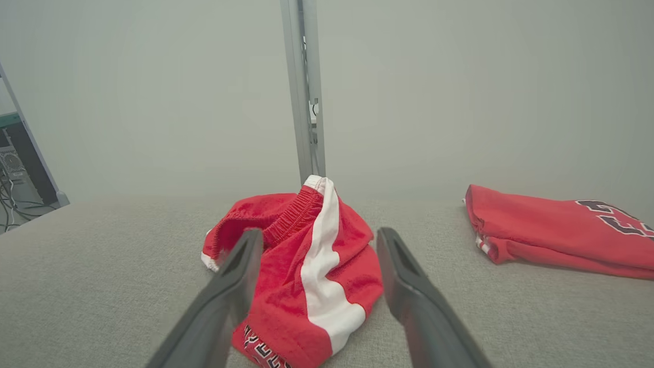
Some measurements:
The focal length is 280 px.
The range from the camera to the spot at pixel 97,293 is 0.273 m.
From the viewpoint of this photo, the spot at pixel 11,2 is 0.751 m away.
From the camera's viewpoint, the closer of the spot at pixel 182,74 and the spot at pixel 182,232 is the spot at pixel 182,232.
Along the optical axis, the spot at pixel 13,212 is offset behind the spot at pixel 273,289 by 1.041 m.
The distance between the camera and the spot at pixel 566,285 comes out to 0.260 m.
